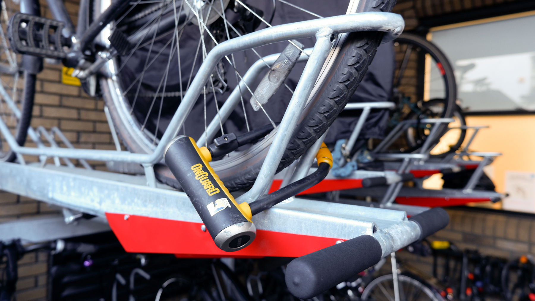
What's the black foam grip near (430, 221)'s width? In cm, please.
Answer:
I'd say 3.0 centimetres.
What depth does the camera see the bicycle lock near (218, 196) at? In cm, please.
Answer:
Looks like 51.4 centimetres.
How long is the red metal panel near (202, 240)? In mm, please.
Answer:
Somewhere around 371 millimetres.
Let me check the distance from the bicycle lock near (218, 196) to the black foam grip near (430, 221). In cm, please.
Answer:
approx 28.5 centimetres
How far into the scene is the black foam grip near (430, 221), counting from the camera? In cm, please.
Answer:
Its depth is about 55.9 centimetres.
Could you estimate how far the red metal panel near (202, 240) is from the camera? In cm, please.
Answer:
That's 64.6 centimetres.
